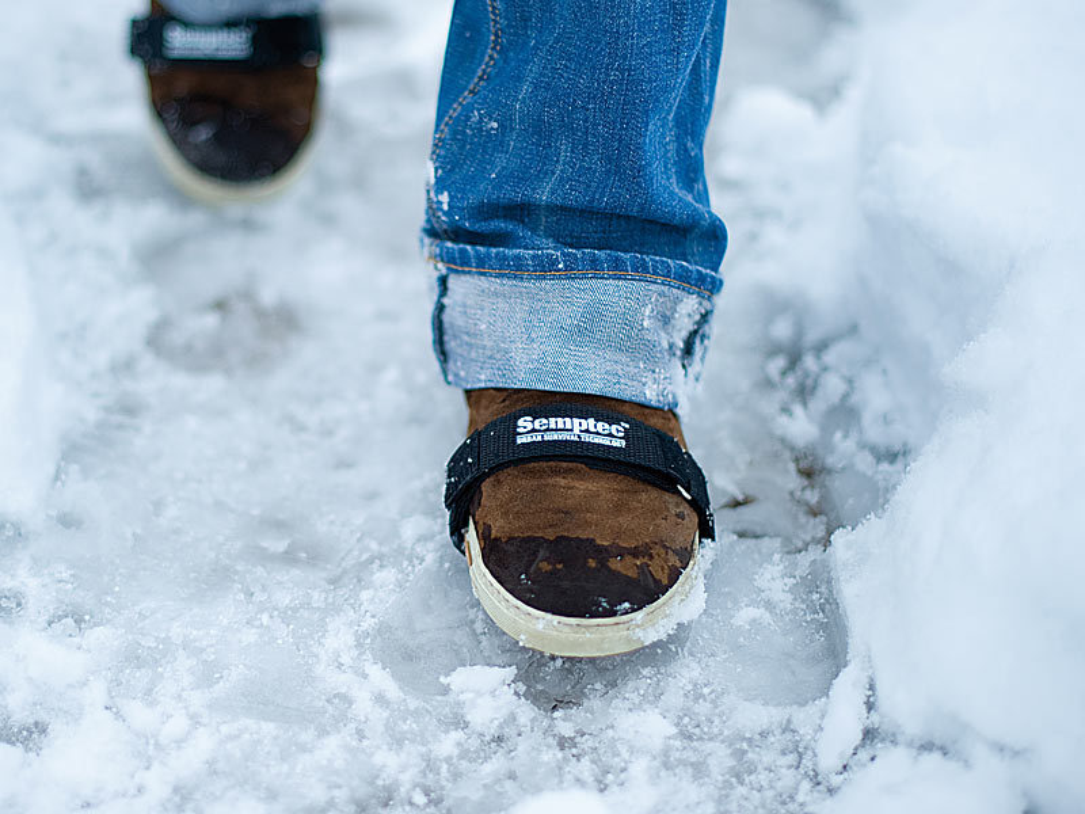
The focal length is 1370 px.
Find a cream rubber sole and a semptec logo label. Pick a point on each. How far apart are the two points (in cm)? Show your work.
Cream rubber sole: at (578, 628), depth ≈ 59.3 cm
Semptec logo label: at (570, 430), depth ≈ 63.9 cm
Offset across the image ≈ 8.5 cm
Depth offset = 63.9 - 59.3 = 4.6 cm
Total distance = sqrt(offset across the image^2 + depth offset^2) = sqrt(8.5^2 + 4.6^2) = 9.7 cm
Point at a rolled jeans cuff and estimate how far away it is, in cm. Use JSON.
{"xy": [570, 322], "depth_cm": 65.9}
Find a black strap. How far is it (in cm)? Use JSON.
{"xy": [573, 447], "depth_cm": 63.3}
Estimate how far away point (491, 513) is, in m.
0.628
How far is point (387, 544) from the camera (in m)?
0.681
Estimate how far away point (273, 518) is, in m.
0.692
